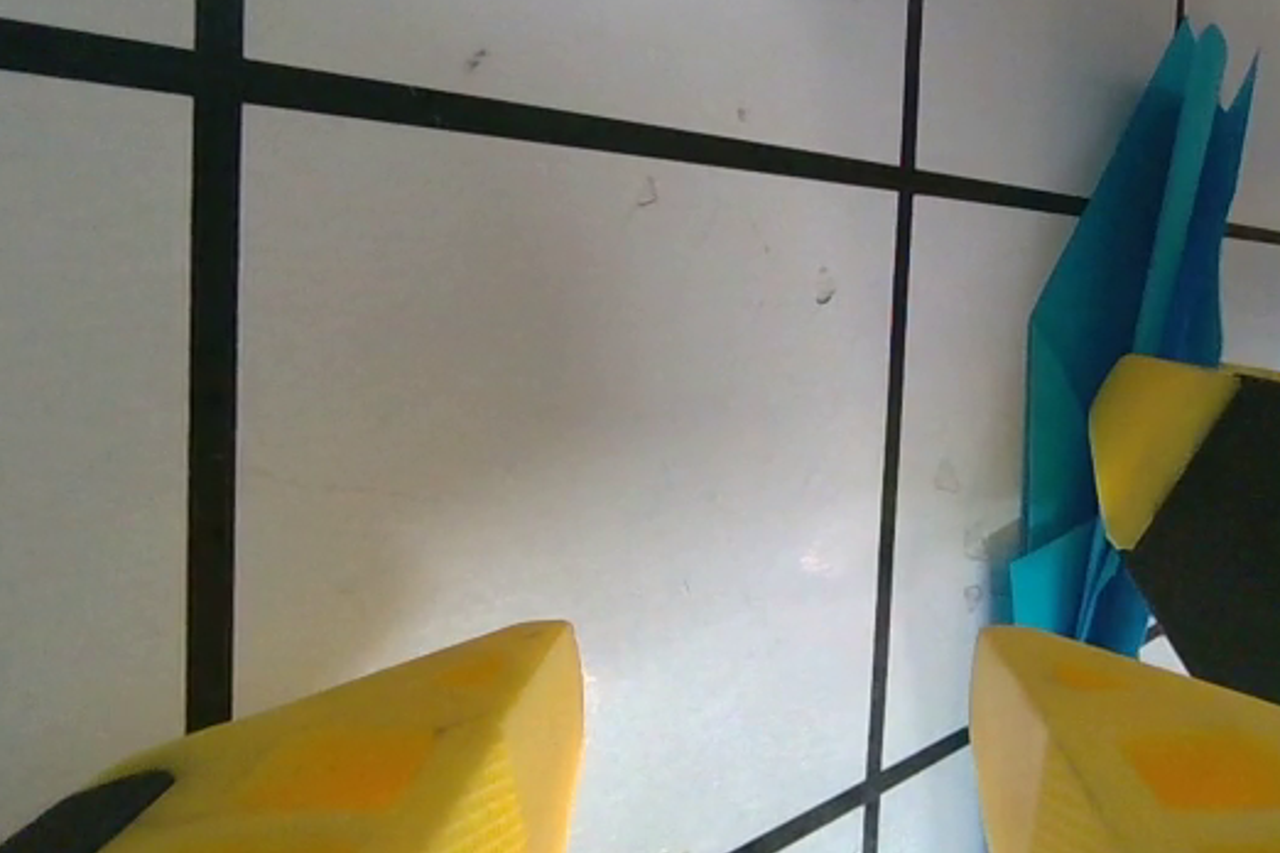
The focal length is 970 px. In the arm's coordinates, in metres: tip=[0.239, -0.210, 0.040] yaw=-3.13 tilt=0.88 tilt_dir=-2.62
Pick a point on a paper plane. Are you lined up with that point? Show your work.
Paper plane: at (1126, 302)
Spot straight below the gripper: (578, 590)
Error right in the picture ≈ 0.133 m
Error up in the picture ≈ 0.029 m
Picture right, in the arm's axes = (cos(yaw), sin(yaw)) = (cos(-3.13), sin(-3.13)) = (-1.000, -0.012)
Picture up, in the arm's axes = (-sin(yaw), cos(yaw)) = (0.012, -1.000)
Move = error right · picture right + error up · picture up = 0.133 · (-1.000, -0.012) + 0.029 · (0.012, -1.000) = (-0.133, -0.031) m
Goal = tip + move = (0.239, -0.210) + (-0.133, -0.031) = (0.106, -0.241) m
Length of the move = √((-0.133)² + (-0.031)²) = 0.137 m
Lined up (within 0.02 m)? 0.137 ≥ 0.02, so no
